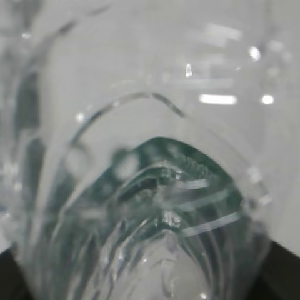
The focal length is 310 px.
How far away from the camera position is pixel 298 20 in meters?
0.388

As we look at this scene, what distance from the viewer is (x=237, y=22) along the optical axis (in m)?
0.371

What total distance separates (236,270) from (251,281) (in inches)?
0.45

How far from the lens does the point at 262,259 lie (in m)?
0.077

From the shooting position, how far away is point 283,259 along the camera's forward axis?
0.075 m

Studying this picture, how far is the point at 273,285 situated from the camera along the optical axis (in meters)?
0.064

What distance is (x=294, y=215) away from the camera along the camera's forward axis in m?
0.436

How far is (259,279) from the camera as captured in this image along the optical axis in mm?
68

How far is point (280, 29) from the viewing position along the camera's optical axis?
0.381 meters

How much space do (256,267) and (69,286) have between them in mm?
59

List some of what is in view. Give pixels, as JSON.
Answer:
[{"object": "bottle", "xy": [142, 188]}]

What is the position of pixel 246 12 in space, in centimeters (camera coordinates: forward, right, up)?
(37.1, 11.7, 16.6)

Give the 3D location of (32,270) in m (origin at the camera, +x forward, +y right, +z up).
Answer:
(0.072, -0.027, -0.028)
